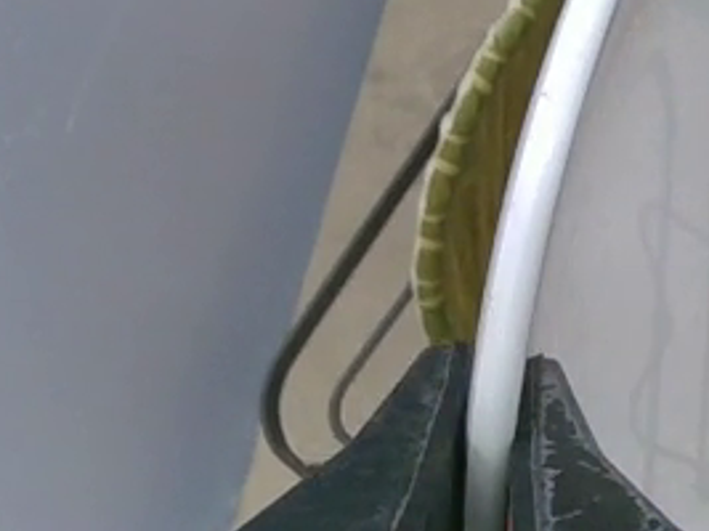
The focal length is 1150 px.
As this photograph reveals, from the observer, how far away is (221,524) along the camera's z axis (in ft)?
1.64

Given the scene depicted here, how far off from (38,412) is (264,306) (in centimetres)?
11.4

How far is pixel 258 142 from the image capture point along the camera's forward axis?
47.8 cm

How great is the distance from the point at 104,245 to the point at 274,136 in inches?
3.71

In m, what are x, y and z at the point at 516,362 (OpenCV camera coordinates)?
(0.017, 0.010, 0.117)

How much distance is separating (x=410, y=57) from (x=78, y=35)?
0.15 metres

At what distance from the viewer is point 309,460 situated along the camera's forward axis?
1.557 ft

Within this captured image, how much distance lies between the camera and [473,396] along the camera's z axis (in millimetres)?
119

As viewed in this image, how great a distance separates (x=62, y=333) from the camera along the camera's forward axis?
16.36 inches

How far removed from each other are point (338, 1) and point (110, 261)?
0.522 feet

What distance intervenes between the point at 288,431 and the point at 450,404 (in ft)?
1.20

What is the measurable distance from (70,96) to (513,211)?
11.97 inches

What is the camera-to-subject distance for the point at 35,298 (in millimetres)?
404

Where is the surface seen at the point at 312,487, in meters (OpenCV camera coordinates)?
(-0.003, 0.019, 0.101)

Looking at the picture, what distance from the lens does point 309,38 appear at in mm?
494

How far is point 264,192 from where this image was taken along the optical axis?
0.49 metres

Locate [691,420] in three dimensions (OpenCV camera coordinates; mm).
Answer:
(58, 27, 192)

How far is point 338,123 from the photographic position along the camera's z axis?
51.9 cm
